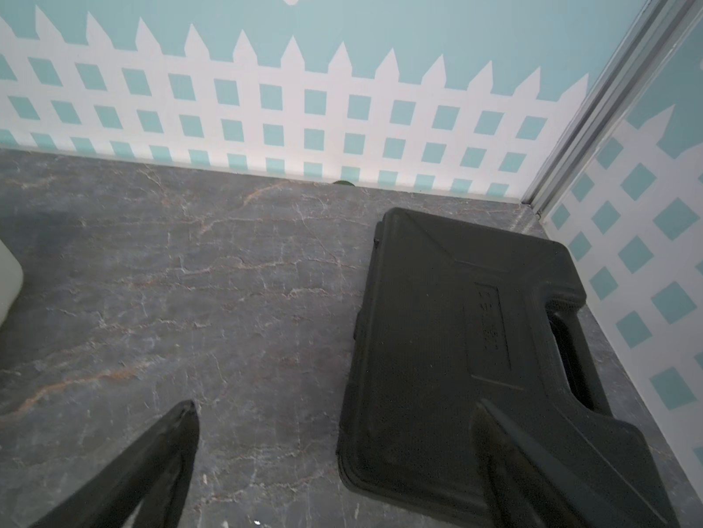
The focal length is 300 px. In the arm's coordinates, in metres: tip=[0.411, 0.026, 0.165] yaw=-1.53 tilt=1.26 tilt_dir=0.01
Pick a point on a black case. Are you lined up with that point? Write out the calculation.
Black case: at (458, 343)
Going straight down, the gripper lands at: (318, 506)
Gap right in the picture ≈ 0.097 m
Gap up in the picture ≈ 0.082 m
Picture right, in the arm's axes = (cos(yaw), sin(yaw)) = (cos(-1.53), sin(-1.53)) = (0.041, -0.999)
Picture up, in the arm's axes = (-sin(yaw), cos(yaw)) = (0.999, 0.041)
Move = gap right × picture right + gap up × picture up = 0.097 × (0.041, -0.999) + 0.082 × (0.999, 0.041) = (0.086, -0.094) m
Goal = tip + move = (0.411, 0.026) + (0.086, -0.094) = (0.497, -0.068) m
Distance to move = √(0.086² + (-0.094)²) = 0.127 m
Lined up (within 0.02 m)? 0.127 ≥ 0.02, so no
